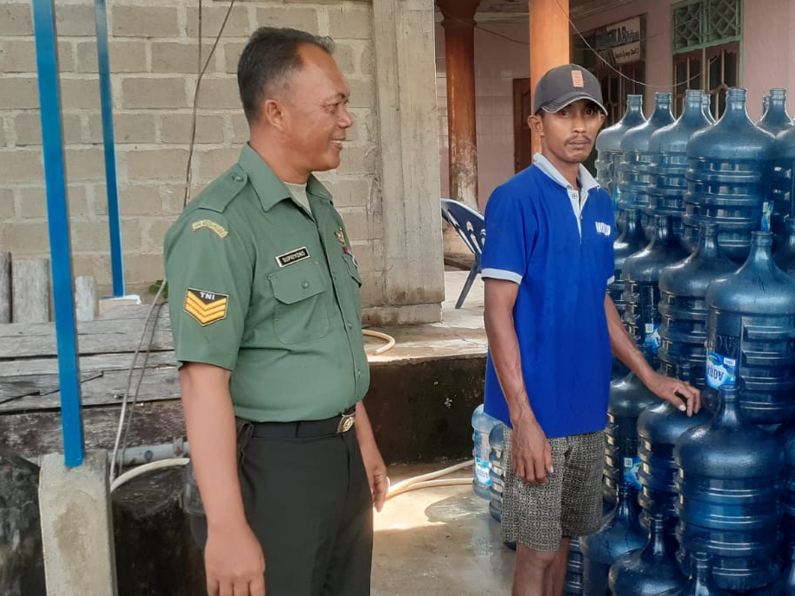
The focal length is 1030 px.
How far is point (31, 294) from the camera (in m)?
4.59
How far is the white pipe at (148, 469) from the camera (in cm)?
347.7
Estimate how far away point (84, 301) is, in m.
4.73
